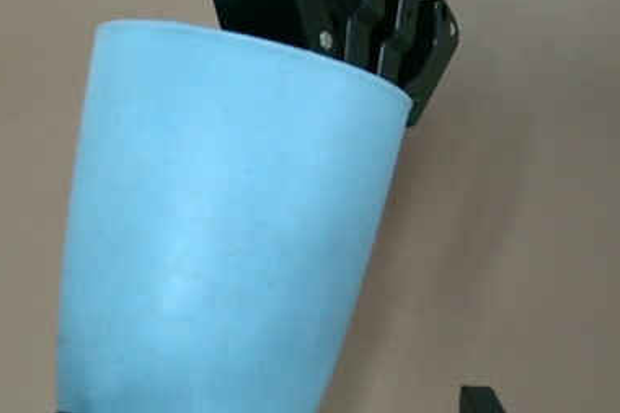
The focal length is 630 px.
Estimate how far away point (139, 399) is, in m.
0.139
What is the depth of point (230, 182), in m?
0.134
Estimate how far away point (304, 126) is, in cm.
13.6
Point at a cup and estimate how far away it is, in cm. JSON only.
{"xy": [235, 160], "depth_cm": 13.4}
